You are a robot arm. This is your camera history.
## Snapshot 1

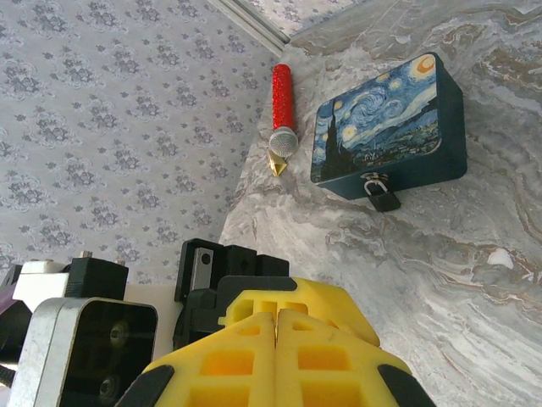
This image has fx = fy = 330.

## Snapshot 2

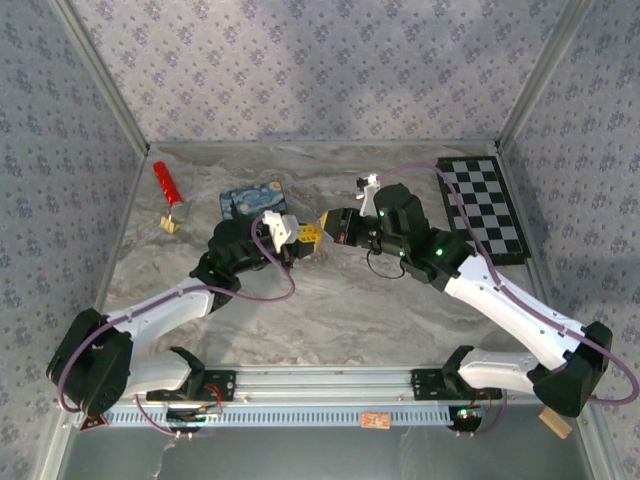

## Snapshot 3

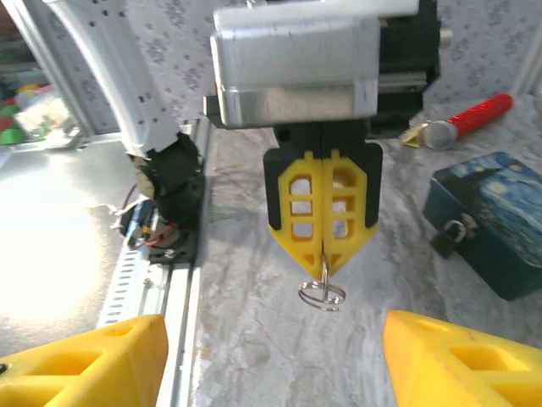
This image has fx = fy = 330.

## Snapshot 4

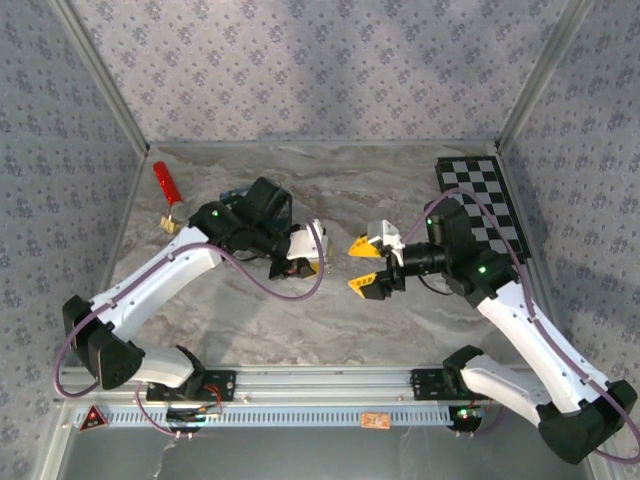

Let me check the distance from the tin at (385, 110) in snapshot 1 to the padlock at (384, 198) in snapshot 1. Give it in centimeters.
10.5 centimetres
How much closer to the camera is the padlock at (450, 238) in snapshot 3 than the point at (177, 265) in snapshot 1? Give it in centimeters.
27.4 centimetres
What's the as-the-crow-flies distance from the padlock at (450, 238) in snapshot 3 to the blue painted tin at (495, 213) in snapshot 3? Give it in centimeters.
6.1 centimetres
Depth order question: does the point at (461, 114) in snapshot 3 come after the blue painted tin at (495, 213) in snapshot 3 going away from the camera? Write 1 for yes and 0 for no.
1
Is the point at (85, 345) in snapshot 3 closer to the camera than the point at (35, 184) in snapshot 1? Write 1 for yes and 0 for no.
1
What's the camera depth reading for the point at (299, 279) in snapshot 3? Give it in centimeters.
44.2 centimetres
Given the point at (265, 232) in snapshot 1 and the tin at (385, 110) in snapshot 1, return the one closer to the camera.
The tin at (385, 110) in snapshot 1
